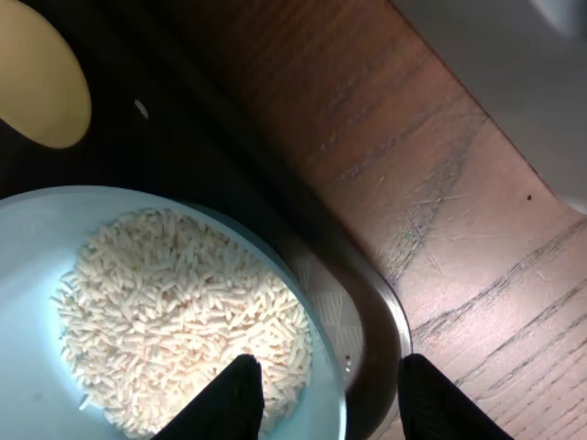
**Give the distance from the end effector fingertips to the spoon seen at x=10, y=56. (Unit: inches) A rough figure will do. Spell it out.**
Five inches.

